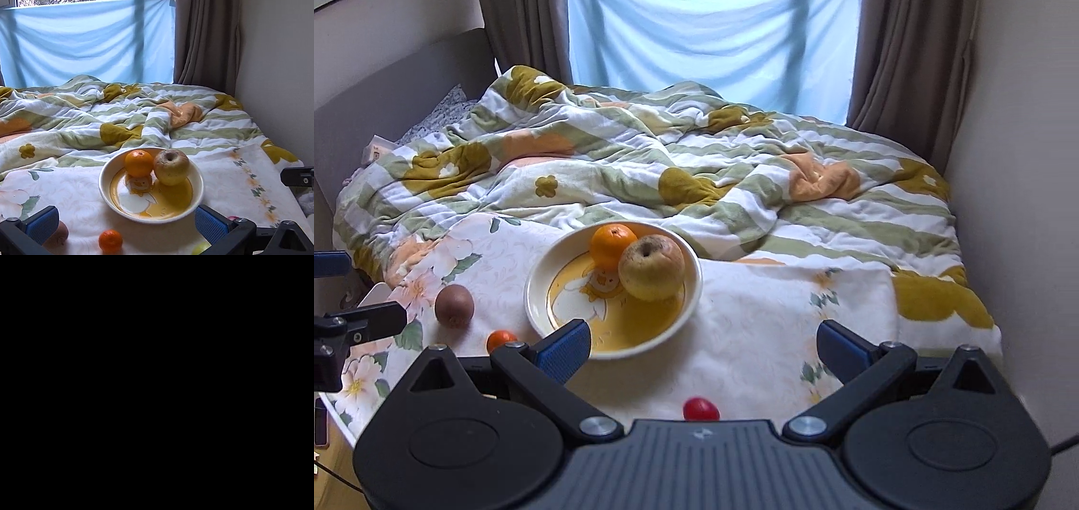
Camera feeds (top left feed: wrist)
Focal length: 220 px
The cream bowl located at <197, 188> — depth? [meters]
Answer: 0.400m
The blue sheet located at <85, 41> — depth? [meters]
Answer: 1.419m
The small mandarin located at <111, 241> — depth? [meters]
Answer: 0.283m
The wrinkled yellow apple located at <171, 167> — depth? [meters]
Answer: 0.389m
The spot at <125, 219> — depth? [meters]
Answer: 0.349m
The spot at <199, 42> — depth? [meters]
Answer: 1.392m
